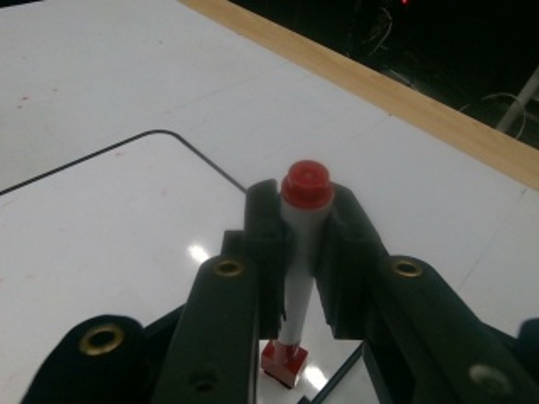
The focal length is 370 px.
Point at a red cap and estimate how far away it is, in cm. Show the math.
Location: (307, 189)
Edges: (298, 207), (320, 163)
Size in pixels = √((320 - 298)² + (207 - 163)²) = 49 px
Actual size ≈ 1.2 cm
Depth = focal length × actual size / size in pixels = 370 × 1.2 / 49 = 9.1 cm
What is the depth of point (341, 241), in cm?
7.8
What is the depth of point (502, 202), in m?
0.261
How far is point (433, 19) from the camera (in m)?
1.561
